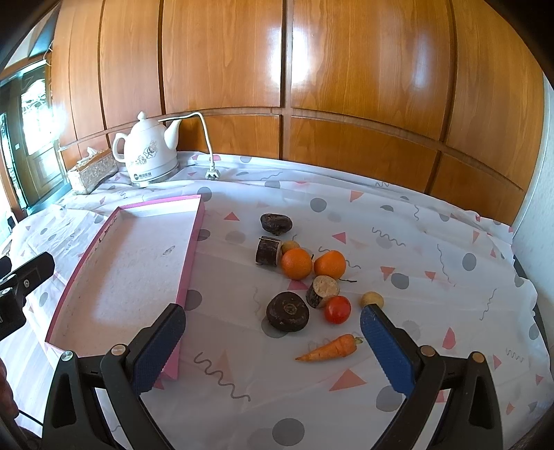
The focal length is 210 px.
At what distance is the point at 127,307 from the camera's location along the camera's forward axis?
0.688ft

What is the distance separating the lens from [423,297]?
0.238 meters

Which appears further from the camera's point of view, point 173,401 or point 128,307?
point 128,307

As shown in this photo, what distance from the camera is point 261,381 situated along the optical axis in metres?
0.165

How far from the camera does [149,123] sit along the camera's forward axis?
16.59 inches

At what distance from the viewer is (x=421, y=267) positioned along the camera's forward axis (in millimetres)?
282

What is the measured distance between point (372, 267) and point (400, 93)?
0.385 m

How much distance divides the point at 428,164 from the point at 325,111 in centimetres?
27.8

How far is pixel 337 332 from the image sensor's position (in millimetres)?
209

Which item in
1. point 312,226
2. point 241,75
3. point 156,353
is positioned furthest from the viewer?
point 241,75

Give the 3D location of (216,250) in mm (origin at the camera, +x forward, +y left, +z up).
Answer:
(298, 80, -13)

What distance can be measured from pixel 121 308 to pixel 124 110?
29.16 inches

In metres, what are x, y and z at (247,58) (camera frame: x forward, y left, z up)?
(0.364, 0.060, 0.433)

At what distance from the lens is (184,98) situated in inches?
18.41

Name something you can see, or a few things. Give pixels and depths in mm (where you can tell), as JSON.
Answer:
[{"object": "small yellow fruit", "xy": [290, 246], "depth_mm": 279}, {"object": "pink tray", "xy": [125, 263], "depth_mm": 265}, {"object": "pale yellow fruit", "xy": [372, 299]}, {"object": "carrot", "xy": [329, 349], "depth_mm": 181}, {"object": "patterned tabletop", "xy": [416, 215], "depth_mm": 353}, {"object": "red tomato", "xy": [337, 309], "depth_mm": 209}]

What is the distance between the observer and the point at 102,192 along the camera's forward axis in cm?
45.9

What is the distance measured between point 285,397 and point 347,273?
18.0 cm

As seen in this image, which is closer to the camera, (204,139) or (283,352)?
(283,352)
